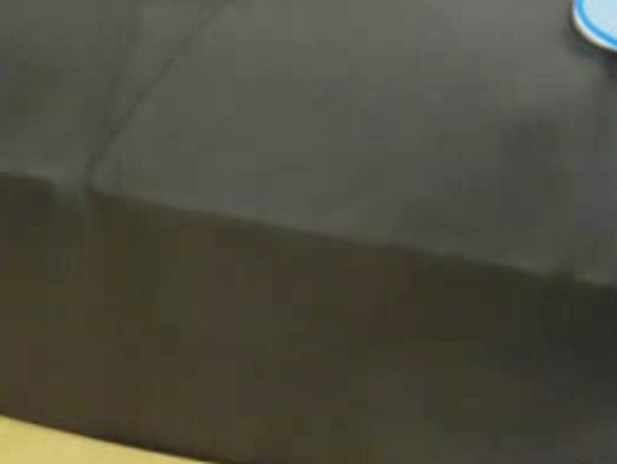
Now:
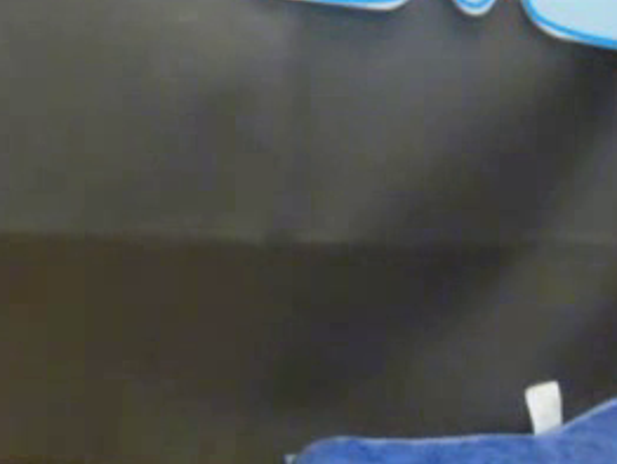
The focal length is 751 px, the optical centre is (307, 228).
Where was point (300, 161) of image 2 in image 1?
[592, 201]
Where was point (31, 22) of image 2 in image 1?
[362, 28]
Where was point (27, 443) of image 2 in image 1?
[276, 440]
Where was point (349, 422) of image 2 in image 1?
[583, 458]
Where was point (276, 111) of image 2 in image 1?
[578, 151]
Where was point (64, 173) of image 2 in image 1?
[376, 180]
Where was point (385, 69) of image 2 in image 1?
out of view
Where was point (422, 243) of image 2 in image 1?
out of view
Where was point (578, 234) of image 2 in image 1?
out of view
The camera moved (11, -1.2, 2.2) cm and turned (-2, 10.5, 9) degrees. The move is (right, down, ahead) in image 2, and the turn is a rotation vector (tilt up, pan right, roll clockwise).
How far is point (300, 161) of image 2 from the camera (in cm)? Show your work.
Same point in image 1: (592, 201)
Lens distortion: too large to triangulate
Depth by eye ≈ 53.2 cm
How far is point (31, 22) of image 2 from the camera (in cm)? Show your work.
Same point in image 1: (362, 28)
Lens distortion: too large to triangulate
Depth by eye ≈ 47.6 cm
